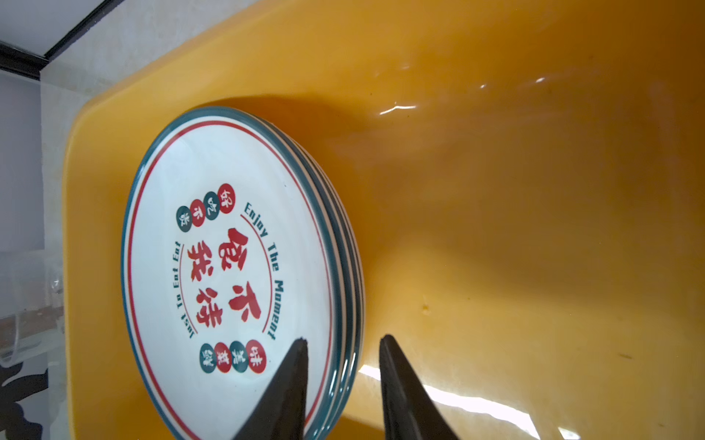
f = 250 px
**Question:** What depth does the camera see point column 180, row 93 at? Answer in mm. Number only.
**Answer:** 140

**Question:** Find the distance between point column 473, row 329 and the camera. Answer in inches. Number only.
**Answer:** 4.8

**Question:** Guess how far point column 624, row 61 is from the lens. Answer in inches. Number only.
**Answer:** 3.7

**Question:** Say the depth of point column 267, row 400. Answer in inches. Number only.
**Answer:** 2.5

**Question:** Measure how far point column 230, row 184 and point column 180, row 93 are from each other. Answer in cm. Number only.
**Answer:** 5.4

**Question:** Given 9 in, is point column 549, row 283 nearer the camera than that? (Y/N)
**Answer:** Y.

